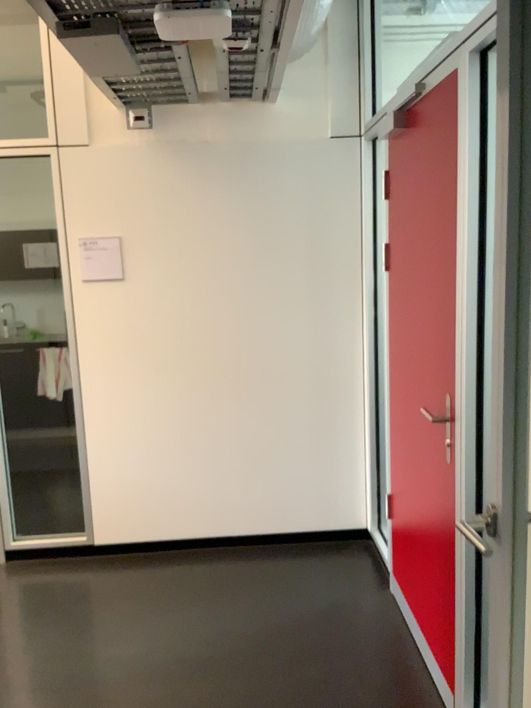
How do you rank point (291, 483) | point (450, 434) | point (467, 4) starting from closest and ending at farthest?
point (450, 434)
point (467, 4)
point (291, 483)

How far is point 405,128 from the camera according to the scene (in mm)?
2484

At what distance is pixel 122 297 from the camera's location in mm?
3614

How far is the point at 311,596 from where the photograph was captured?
3.25 m

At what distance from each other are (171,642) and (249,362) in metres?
1.44

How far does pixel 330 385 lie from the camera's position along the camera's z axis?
3717 millimetres

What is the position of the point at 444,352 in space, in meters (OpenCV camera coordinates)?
(0.61, 0.00, 2.39)

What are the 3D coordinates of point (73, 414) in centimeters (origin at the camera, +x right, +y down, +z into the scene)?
(-102, 32, 372)

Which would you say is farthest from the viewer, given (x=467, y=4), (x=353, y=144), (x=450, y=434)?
(x=353, y=144)

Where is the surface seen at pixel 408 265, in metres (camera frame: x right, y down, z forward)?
(0.53, -0.33, 2.61)

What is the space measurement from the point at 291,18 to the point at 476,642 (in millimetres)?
2102

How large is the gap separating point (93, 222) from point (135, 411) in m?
1.00

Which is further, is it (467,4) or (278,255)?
(278,255)

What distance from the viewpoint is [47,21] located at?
207 centimetres

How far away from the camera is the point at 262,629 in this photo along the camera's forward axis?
9.78 ft

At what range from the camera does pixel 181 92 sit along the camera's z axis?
9.42ft

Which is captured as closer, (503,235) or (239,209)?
(503,235)

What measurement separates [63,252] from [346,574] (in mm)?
2172

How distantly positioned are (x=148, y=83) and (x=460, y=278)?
1501 millimetres

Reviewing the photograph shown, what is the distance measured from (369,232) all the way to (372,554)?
5.50ft

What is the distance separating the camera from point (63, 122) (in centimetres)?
347

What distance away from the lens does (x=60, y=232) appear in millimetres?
3580
